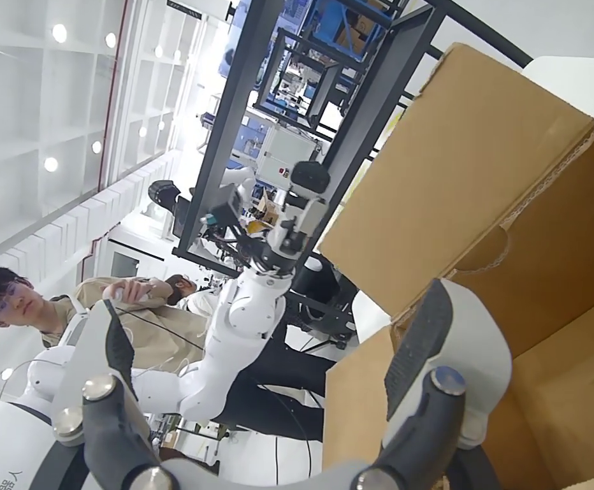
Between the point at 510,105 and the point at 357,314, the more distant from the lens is the point at 357,314.
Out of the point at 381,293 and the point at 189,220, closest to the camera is the point at 381,293.
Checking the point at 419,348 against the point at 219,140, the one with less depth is the point at 419,348.
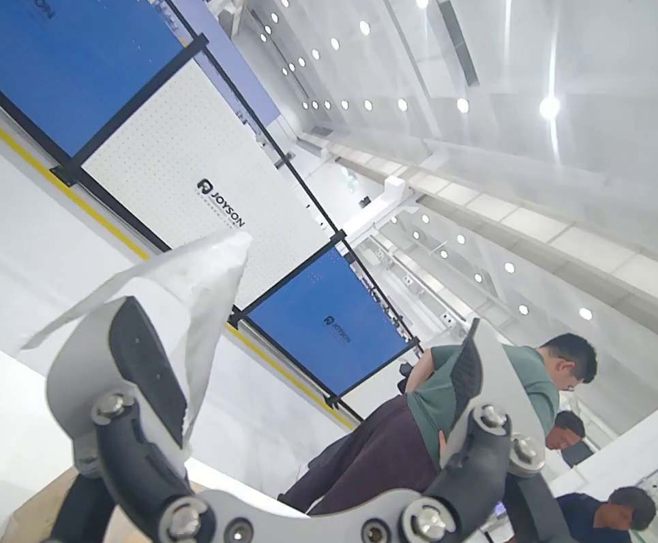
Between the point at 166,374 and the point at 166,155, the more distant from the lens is the point at 166,155.
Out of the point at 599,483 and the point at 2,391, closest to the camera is the point at 2,391.
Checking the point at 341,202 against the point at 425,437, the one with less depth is the point at 425,437.
